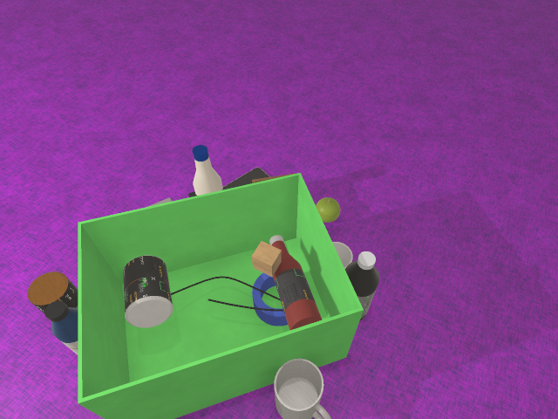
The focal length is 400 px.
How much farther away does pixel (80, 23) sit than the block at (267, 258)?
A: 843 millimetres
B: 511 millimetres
A: 843 millimetres
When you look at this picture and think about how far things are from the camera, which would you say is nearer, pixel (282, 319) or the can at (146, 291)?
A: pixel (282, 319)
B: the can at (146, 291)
B: the can at (146, 291)
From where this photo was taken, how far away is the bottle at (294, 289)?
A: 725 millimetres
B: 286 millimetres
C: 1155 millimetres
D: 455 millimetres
A: 725 millimetres
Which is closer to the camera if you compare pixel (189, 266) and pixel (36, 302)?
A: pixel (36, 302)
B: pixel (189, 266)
A: pixel (36, 302)
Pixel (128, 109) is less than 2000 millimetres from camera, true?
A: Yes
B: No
A: Yes
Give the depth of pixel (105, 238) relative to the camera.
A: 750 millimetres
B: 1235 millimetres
A: 750 millimetres
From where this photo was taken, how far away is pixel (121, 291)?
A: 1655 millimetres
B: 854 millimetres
B: 854 millimetres
